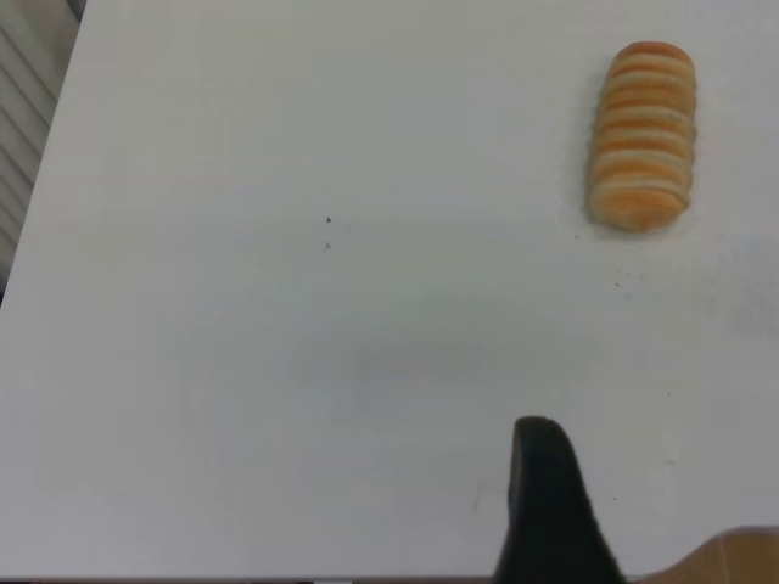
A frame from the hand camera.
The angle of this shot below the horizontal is 63 degrees.
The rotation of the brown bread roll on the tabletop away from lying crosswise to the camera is 77 degrees.
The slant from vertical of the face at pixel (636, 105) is 73 degrees.
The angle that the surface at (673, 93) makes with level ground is 13 degrees.
